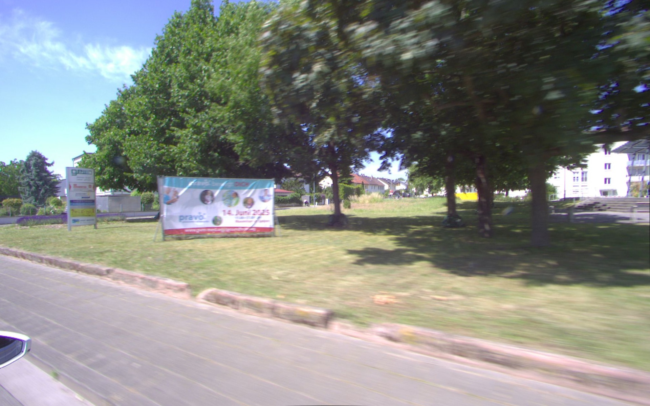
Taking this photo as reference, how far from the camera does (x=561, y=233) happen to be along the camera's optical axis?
1180cm

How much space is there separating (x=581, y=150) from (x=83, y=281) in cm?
876

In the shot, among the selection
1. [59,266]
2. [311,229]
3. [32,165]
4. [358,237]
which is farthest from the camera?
[32,165]

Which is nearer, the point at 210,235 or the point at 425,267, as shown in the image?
the point at 425,267

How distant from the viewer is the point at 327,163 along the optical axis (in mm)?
14224

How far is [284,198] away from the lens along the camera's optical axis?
2568 inches

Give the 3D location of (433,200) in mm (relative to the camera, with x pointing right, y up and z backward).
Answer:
(13386, 1030, -41353)

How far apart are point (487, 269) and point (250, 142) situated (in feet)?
33.6

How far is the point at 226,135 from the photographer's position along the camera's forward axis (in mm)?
15276

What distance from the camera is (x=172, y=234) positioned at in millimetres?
10415

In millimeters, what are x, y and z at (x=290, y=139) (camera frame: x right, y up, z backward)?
(-1638, 3172, -15643)

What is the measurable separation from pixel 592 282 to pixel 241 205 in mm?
9266

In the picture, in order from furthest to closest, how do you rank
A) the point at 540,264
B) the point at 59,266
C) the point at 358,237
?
1. the point at 358,237
2. the point at 59,266
3. the point at 540,264

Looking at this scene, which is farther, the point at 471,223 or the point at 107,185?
the point at 107,185

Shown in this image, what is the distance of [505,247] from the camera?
9134 millimetres

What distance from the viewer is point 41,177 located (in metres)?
68.6

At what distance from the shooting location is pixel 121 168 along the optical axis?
21.5 meters

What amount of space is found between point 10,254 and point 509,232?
16401 millimetres

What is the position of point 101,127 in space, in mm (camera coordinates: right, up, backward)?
(-14330, 5035, -21262)

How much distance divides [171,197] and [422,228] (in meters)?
10.9

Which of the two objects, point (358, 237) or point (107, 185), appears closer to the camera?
point (358, 237)

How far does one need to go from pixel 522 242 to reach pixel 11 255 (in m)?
15.5

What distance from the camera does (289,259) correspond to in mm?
7189
